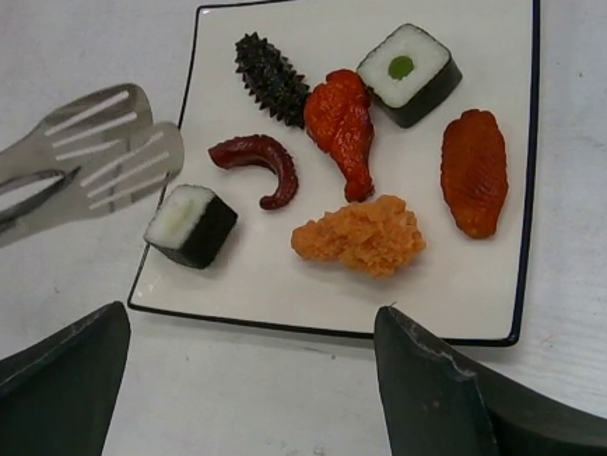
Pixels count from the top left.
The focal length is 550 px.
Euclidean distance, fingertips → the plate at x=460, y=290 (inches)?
5.8 in
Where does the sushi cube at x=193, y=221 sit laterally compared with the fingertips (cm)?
3.8 cm to the left
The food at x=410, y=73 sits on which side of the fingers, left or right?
right
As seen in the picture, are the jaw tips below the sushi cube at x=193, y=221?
yes
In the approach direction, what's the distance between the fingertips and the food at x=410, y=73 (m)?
0.176 m
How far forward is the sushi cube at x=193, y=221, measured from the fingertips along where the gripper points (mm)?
125 mm
